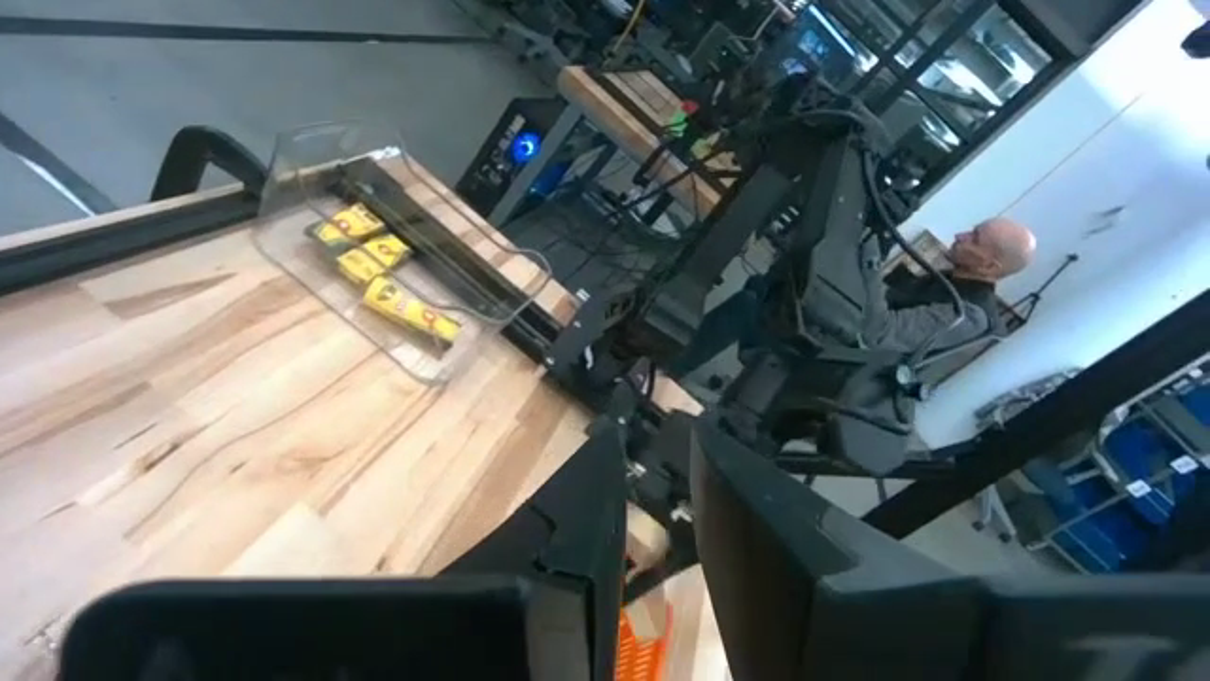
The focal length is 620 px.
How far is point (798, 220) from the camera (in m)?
0.489
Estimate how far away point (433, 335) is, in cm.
61.8
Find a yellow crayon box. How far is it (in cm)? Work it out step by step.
Pixel: (401, 309)
Opposite edges: (368, 286), (453, 340)
Size in pixels = sqrt((453 - 368)**2 + (340 - 286)**2) = 101 px
True size ~ 9.7 cm
Depth = focal length * true size / size in pixels = 620 * 9.7 / 101 = 59.5 cm
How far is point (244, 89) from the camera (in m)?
2.281
